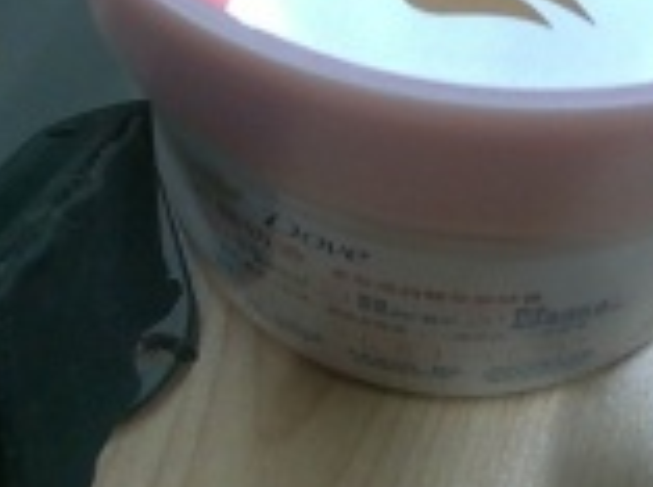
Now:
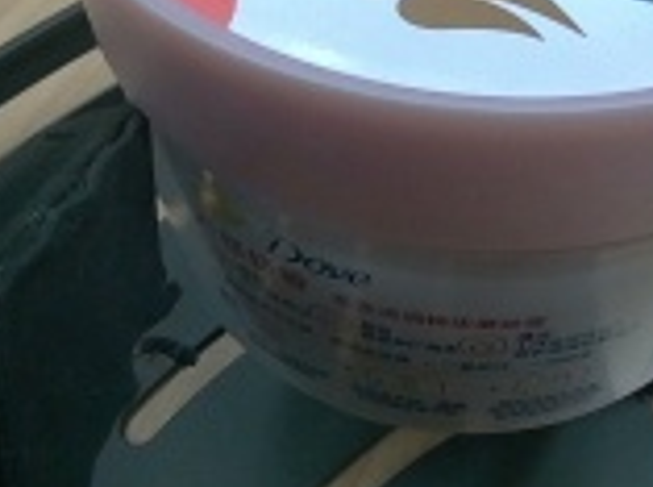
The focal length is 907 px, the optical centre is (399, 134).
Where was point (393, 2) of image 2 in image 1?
moved
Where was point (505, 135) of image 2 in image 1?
moved
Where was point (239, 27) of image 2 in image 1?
moved
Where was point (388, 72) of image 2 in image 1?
moved
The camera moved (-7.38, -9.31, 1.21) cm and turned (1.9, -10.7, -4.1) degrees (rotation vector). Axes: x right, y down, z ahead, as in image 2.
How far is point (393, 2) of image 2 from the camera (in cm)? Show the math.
Match in image 1: it moved, so can't triangulate
Depth ≈ 7.2 cm
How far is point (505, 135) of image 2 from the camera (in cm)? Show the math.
Match in image 1: it moved, so can't triangulate
Depth ≈ 6.7 cm
